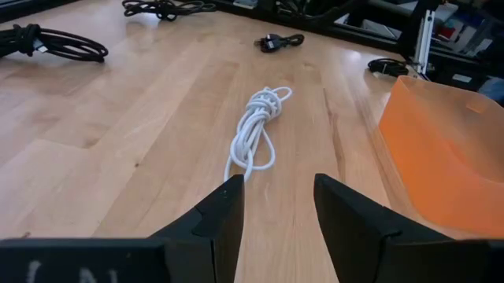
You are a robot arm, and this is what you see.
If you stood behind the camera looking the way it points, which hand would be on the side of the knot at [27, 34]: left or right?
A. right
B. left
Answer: B
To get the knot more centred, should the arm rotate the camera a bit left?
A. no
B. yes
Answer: B
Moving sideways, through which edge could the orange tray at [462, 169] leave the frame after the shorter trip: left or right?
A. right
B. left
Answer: A
